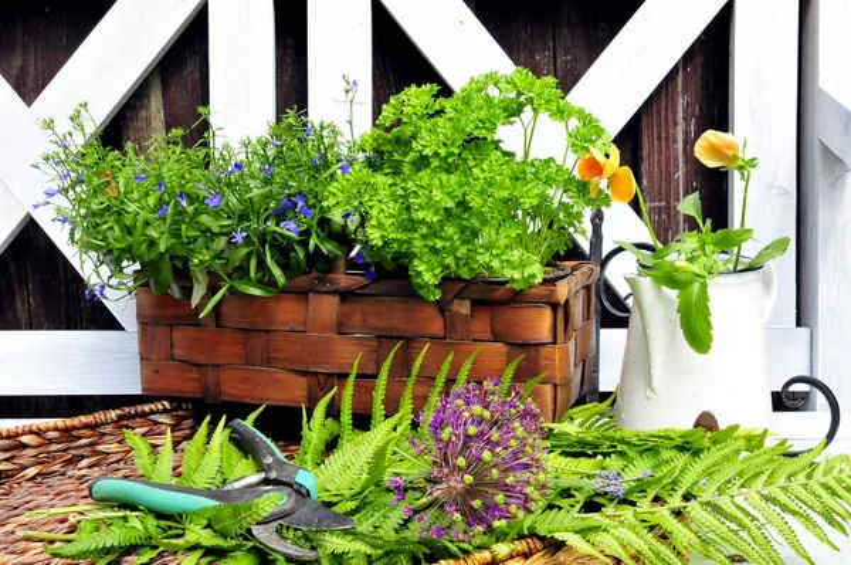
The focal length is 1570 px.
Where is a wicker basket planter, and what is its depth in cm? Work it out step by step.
Pixel: (370, 327)
Edges: (141, 348), (592, 327)
Size in pixels = √((592 - 141)² + (348 - 327)²) = 451 px
Physical size ≈ 37.1 cm
Depth = focal length · physical size / size in pixels = 1570 · 37.1 / 451 = 129.2 cm
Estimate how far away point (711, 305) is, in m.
1.230
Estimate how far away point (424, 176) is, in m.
1.224
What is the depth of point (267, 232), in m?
1.282
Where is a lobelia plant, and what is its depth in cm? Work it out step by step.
Pixel: (199, 207)
Edges: (34, 205), (352, 219)
Size in pixels = √((352 - 34)² + (219 - 205)²) = 318 px
Physical size ≈ 26.3 cm
Depth = focal length · physical size / size in pixels = 1570 · 26.3 / 318 = 129.8 cm
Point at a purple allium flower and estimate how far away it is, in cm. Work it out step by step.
Pixel: (478, 462)
Edges: (444, 535), (515, 386)
Size in pixels = √((515 - 444)² + (535 - 386)²) = 165 px
Physical size ≈ 11.4 cm
Depth = focal length · physical size / size in pixels = 1570 · 11.4 / 165 = 108.5 cm
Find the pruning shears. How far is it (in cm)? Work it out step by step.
Pixel: (240, 491)
Edges: (92, 483), (353, 523)
Size in pixels = √((353 - 92)² + (523 - 483)²) = 264 px
Physical size ≈ 18.3 cm
Depth = focal length · physical size / size in pixels = 1570 · 18.3 / 264 = 108.8 cm
